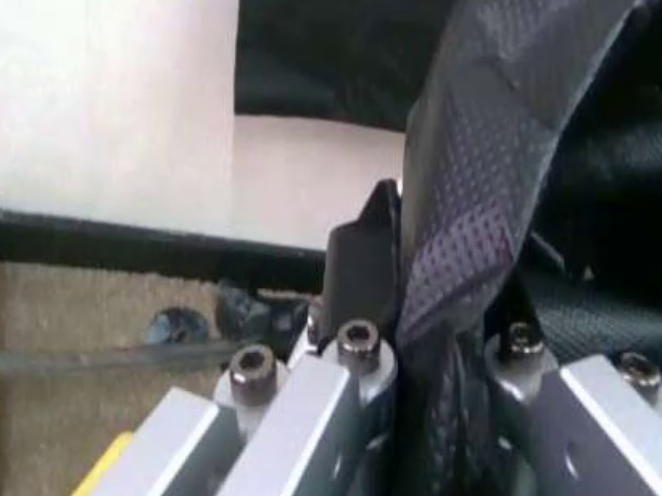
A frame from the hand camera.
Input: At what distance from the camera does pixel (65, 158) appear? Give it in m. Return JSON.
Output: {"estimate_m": 0.484}
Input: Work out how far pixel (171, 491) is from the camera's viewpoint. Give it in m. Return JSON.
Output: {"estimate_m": 0.072}
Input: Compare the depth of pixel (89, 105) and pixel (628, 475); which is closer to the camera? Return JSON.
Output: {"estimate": "pixel (628, 475)"}
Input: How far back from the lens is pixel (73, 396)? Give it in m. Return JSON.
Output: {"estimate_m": 0.494}
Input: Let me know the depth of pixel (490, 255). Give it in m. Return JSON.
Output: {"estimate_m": 0.086}
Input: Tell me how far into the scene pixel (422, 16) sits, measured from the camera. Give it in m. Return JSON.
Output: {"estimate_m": 0.393}
